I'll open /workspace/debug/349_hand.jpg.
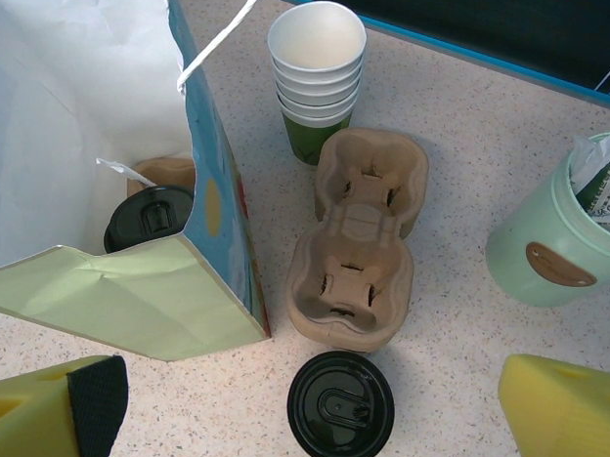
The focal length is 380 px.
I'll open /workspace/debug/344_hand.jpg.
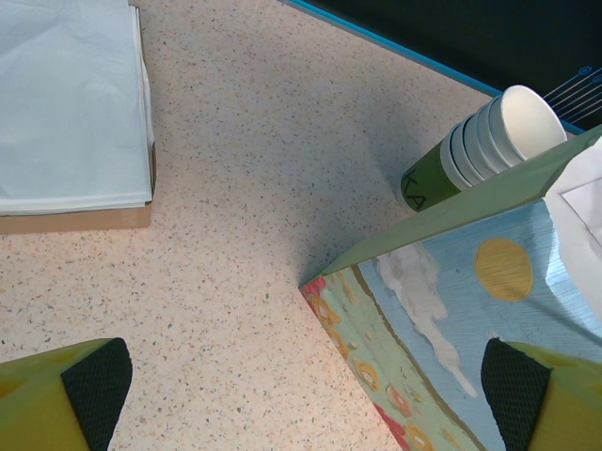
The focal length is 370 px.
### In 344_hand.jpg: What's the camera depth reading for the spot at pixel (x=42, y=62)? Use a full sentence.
The depth of the spot at pixel (x=42, y=62) is 292 millimetres.

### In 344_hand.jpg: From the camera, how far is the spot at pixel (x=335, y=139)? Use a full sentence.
The spot at pixel (x=335, y=139) sits 465 millimetres from the camera.

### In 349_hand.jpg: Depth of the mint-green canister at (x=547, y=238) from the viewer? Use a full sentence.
The distance between the lens and the mint-green canister at (x=547, y=238) is 320 millimetres.

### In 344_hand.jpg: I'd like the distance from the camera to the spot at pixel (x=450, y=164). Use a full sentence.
The photo places the spot at pixel (x=450, y=164) at a depth of 378 millimetres.

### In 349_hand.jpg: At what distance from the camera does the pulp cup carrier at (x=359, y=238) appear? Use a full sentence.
The range from the camera to the pulp cup carrier at (x=359, y=238) is 346 millimetres.

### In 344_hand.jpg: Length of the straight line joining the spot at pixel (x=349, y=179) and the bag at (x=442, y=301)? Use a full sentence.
The real-world distance between the spot at pixel (x=349, y=179) and the bag at (x=442, y=301) is approximately 264 millimetres.

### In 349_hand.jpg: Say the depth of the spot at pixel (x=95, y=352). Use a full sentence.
The spot at pixel (x=95, y=352) appears at a camera distance of 398 millimetres.

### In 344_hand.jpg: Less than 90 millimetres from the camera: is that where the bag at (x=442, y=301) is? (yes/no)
no

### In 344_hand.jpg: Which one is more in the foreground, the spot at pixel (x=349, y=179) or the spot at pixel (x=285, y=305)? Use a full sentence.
Between the spot at pixel (x=349, y=179) and the spot at pixel (x=285, y=305), the one that comes first in depth is the spot at pixel (x=285, y=305).

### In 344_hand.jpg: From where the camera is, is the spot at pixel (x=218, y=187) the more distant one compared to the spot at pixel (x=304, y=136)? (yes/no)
no

